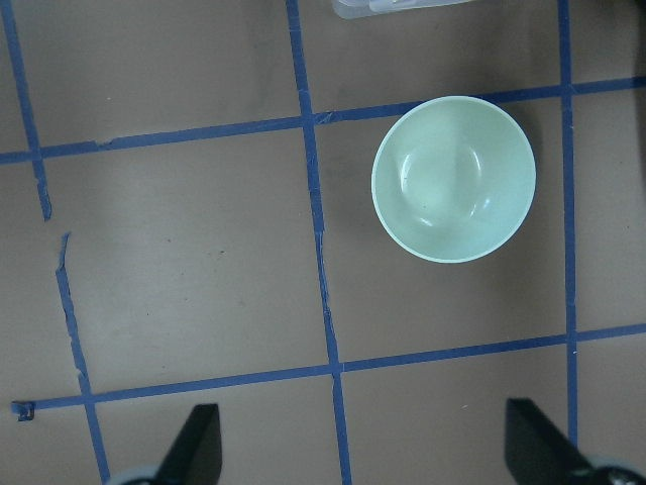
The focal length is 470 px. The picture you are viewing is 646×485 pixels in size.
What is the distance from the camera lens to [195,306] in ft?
1.486

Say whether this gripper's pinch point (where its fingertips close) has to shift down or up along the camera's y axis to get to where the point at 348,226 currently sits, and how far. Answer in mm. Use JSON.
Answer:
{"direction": "up", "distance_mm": 73}

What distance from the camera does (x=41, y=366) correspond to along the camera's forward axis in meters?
0.459

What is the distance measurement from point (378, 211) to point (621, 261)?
0.261 m

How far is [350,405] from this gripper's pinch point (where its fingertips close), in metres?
0.335

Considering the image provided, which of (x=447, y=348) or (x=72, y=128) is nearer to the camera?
(x=72, y=128)

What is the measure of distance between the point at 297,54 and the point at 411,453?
16.10 inches

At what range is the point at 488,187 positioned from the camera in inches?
16.80

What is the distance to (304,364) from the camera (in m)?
0.467

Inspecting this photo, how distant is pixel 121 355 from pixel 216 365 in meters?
0.093

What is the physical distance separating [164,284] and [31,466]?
0.242m

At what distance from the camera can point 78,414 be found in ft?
1.540

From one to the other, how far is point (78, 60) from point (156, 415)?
0.343 metres

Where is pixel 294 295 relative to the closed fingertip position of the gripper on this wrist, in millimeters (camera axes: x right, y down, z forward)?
(-42, -6, 294)

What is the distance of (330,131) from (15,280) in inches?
12.92

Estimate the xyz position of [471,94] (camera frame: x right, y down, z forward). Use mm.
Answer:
(133, -135, 427)

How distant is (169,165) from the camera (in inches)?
16.86

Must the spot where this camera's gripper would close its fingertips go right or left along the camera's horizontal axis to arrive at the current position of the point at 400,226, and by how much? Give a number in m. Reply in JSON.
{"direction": "right", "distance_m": 0.054}

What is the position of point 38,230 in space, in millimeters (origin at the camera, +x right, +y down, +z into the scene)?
(-266, -11, 435)

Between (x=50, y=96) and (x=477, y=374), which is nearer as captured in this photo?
(x=50, y=96)

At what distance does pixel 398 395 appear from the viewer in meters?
0.476

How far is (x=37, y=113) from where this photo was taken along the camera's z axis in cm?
41.7

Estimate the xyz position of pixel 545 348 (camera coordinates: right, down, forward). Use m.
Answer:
(0.222, 0.106, 0.472)

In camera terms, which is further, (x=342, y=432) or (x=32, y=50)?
(x=342, y=432)

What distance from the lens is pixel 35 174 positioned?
426 millimetres
